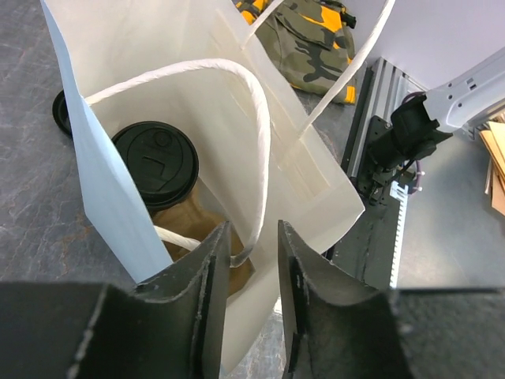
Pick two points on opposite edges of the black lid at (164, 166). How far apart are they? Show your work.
Real size ≈ 8.4 cm
Endpoints: (142, 122), (182, 200)
Size in pixels = √((182 - 142)² + (200 - 122)²) = 88 px
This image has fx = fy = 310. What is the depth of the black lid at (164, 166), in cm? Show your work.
Depth = focal length · real size / size in pixels = 310 · 8.4 / 88 = 29.6 cm
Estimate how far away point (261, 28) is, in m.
0.581
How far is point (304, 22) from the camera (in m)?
0.628
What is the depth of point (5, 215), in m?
0.340
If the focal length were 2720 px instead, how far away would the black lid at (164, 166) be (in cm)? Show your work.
Depth = focal length · real size / size in pixels = 2720 · 8.4 / 88 = 259.6 cm
